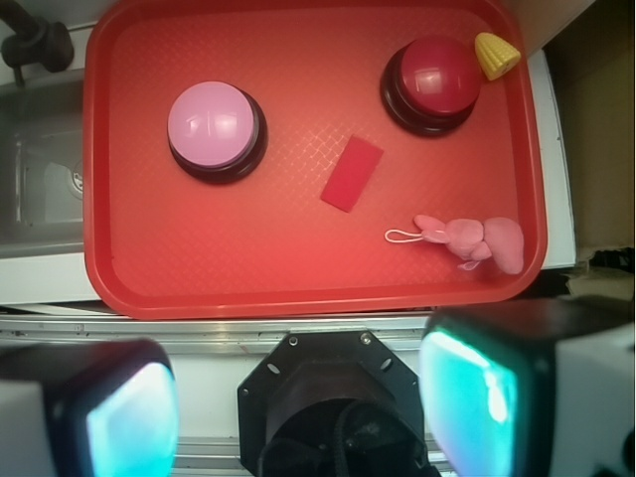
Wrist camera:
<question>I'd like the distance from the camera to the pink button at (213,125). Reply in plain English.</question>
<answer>Estimated at 26.5 centimetres.</answer>
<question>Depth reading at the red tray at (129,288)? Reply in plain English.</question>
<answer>The red tray at (129,288) sits about 29.0 centimetres away.</answer>
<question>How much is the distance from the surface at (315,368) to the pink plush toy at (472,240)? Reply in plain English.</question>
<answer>Just about 16.3 centimetres.</answer>
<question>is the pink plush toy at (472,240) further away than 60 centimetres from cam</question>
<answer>No.</answer>
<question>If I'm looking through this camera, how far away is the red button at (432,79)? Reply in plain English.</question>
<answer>Around 26.5 centimetres.</answer>
